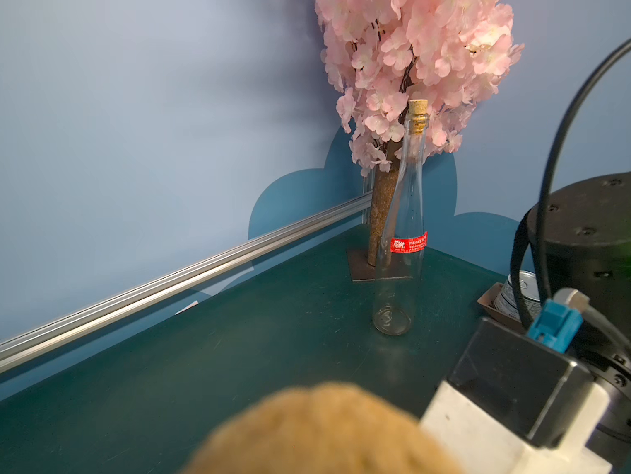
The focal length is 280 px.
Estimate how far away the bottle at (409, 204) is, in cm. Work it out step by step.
Actual size ≈ 33.8 cm
Opposite edges: (388, 334), (426, 100)
Size in the image = √((426 - 388)² + (334 - 100)²) = 237 px
Depth = focal length · actual size / size in the image = 280 · 33.8 / 237 = 39.9 cm
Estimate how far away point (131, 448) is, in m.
0.344
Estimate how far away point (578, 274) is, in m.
0.145
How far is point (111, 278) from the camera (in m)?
0.477
